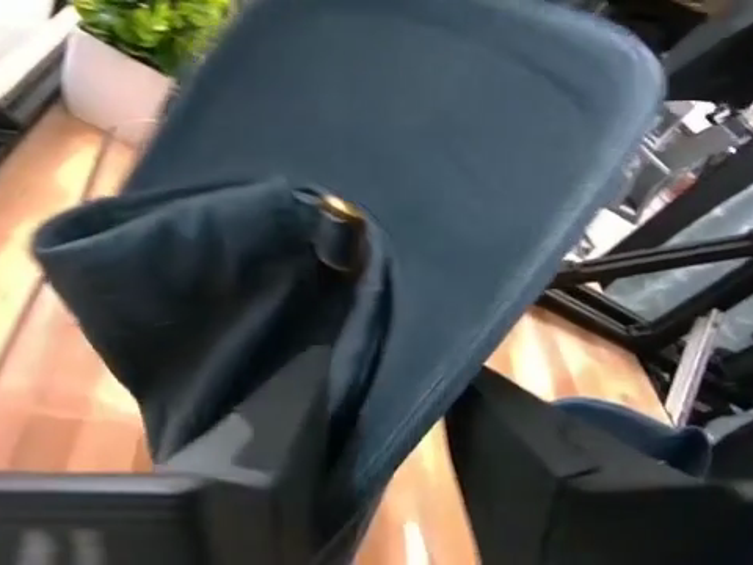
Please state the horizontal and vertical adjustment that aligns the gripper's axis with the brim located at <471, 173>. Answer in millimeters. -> It's 15 millimeters to the right and 42 millimeters up.
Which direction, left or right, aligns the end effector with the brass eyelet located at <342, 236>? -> Left, that's it.
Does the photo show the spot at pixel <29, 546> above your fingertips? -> No.
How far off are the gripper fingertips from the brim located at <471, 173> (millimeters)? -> Around 45 millimeters to the brim located at <471, 173>.
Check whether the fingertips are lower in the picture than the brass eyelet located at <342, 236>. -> Yes.
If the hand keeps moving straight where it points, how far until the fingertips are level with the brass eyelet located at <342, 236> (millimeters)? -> Approx. 14 millimeters.
